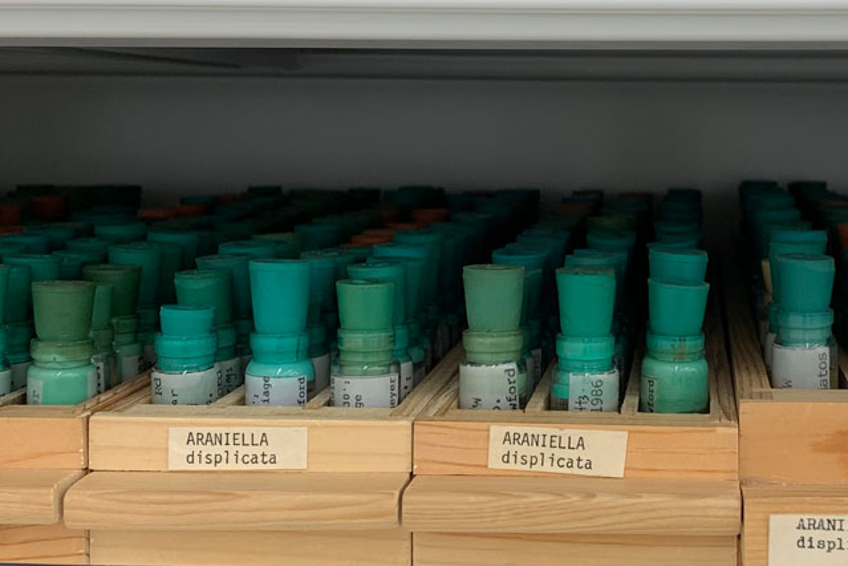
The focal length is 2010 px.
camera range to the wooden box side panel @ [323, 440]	51.7 centimetres
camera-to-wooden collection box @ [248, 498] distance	50.5 centimetres
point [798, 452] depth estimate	51.6 centimetres
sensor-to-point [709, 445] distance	51.5 centimetres
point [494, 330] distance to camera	54.0 centimetres
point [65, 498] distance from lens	50.7 centimetres
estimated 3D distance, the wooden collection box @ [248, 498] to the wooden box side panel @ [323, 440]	2.5 centimetres
